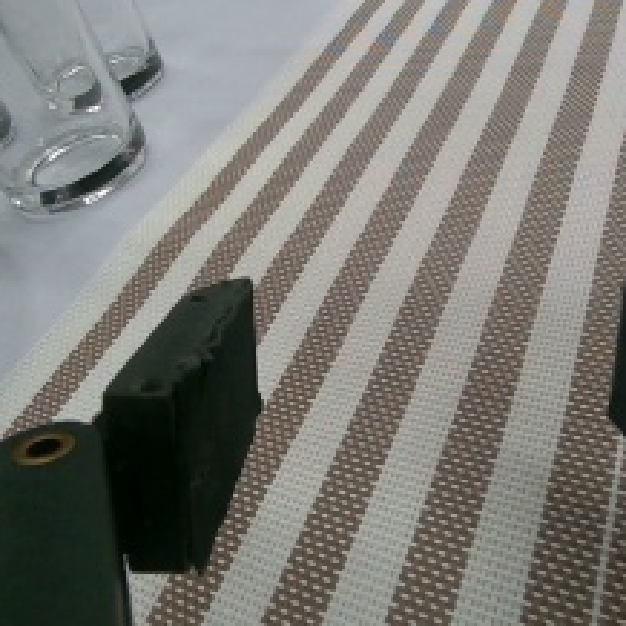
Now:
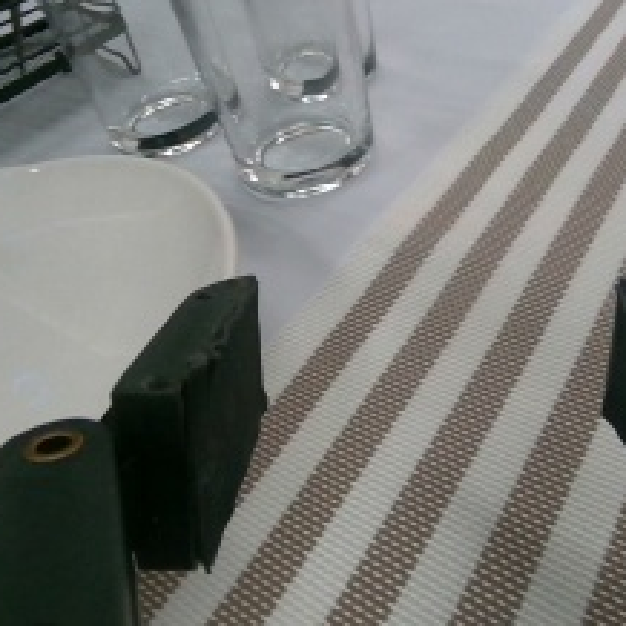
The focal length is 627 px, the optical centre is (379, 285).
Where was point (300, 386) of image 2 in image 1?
[41, 402]
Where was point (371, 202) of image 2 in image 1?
[138, 206]
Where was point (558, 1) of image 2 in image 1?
out of view
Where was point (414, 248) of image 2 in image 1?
[172, 245]
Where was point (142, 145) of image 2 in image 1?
out of view
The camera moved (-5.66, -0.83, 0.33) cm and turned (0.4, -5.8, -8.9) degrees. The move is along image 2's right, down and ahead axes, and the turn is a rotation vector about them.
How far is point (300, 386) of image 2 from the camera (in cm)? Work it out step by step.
In image 1: (41, 402)
Lens distortion: small
Without the rotation = (41, 402) rotated by (-0.4, 5.8, 8.9) degrees = (105, 354)
Disparity in x = 105 - 300 = -195 px
Pixels from centre = 105 - 379 = -274 px
Depth = (focal length * move right - pixels from centre * move ahead) / disparity = (627 * (-5.66) - (-274) * 0.33) / (-195) = (-3548.82 - (-90.42)) / (-195) = -3458.4 / (-195) = 17.7 cm
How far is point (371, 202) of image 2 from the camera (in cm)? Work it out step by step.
In image 1: (138, 206)
Lens distortion: small
Without the rotation = (138, 206) rotated by (-0.4, 5.8, 8.9) degrees = (222, 183)
Disparity in x = 222 - 371 = -149 px
Pixels from centre = 222 - 379 = -157 px
Depth = (focal length * move right - pixels from centre * move ahead) / disparity = (627 * (-5.66) - (-157) * 0.33) / (-149) = (-3548.82 - (-51.81)) / (-149) = -3497.01 / (-149) = 23.5 cm
